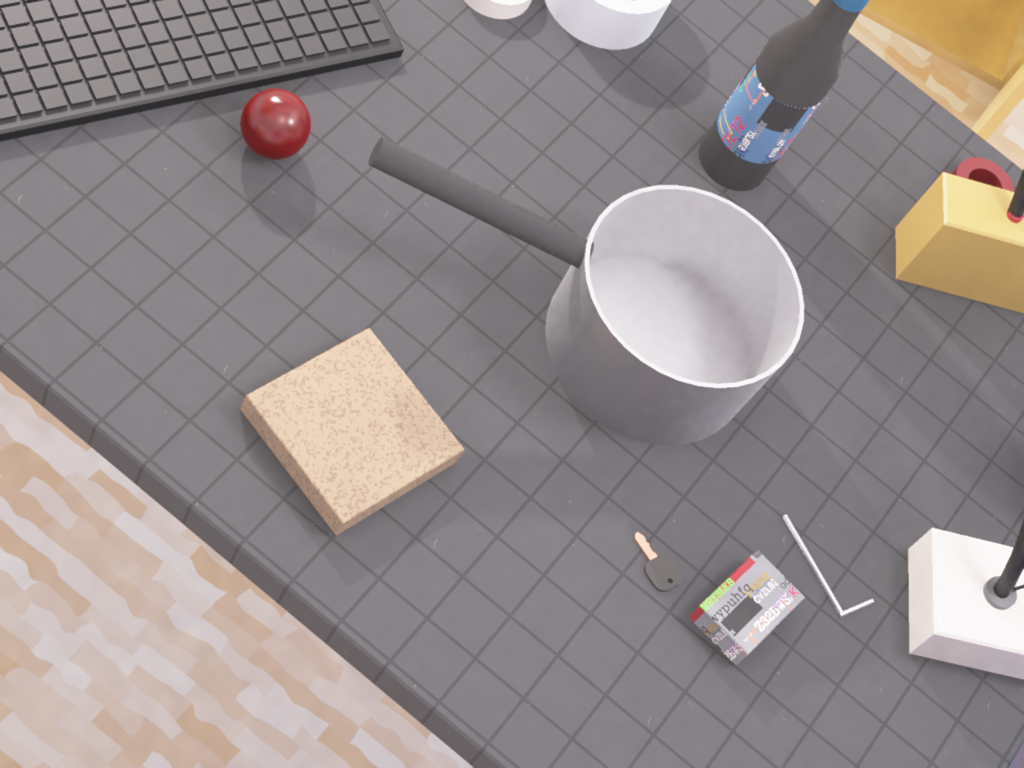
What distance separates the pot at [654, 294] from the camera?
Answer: 5.4 ft.
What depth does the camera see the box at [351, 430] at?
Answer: 4.8 ft.
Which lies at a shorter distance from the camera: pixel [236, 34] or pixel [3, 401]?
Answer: Pixel [236, 34].
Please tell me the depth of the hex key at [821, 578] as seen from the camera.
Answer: 5.1 ft.
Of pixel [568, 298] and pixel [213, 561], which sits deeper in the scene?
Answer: Pixel [213, 561].
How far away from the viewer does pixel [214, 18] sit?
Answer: 5.3 ft.
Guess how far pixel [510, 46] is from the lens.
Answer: 5.6 ft.
